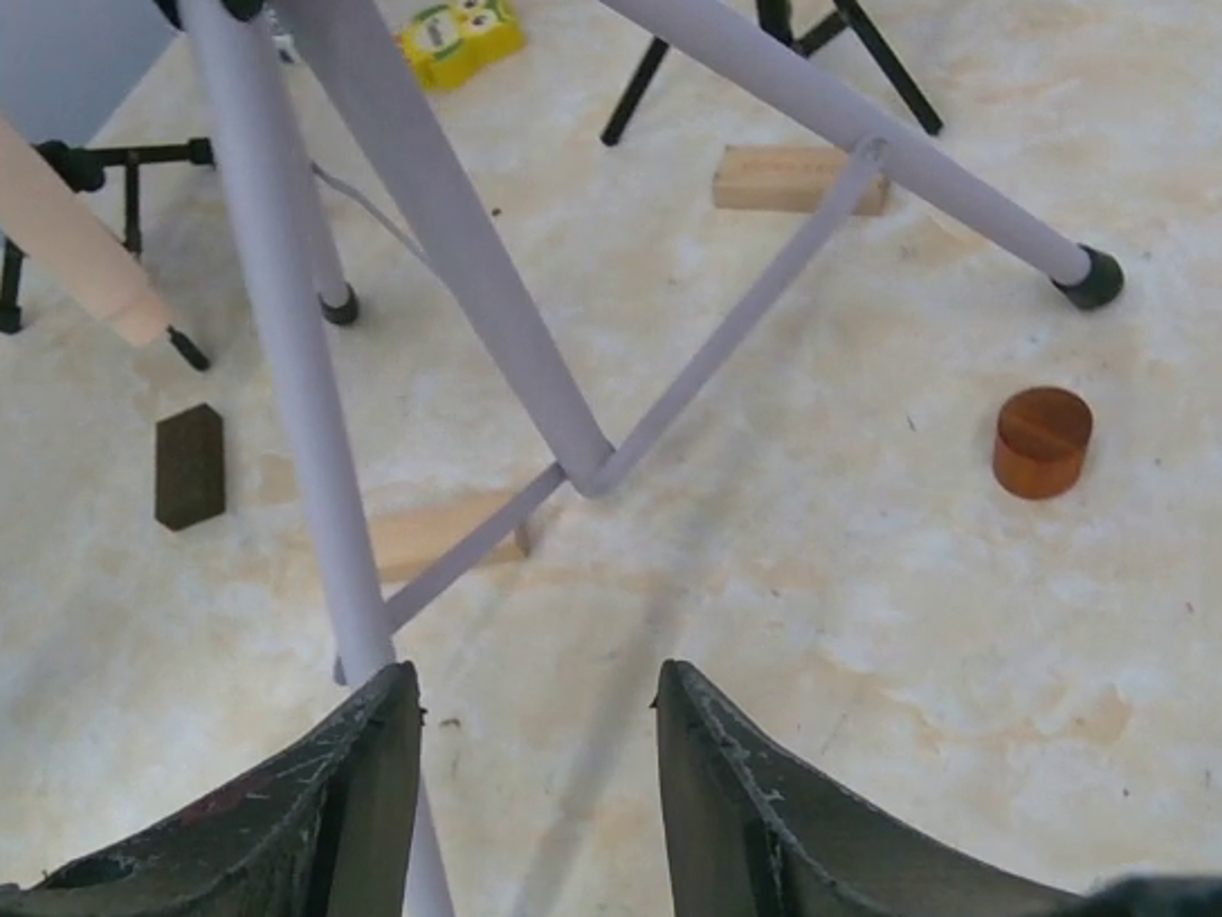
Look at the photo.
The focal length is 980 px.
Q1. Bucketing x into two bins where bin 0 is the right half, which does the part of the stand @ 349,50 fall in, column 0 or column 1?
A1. column 1

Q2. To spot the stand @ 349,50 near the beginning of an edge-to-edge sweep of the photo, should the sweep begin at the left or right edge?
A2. left

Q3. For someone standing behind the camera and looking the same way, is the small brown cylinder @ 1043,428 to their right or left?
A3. right

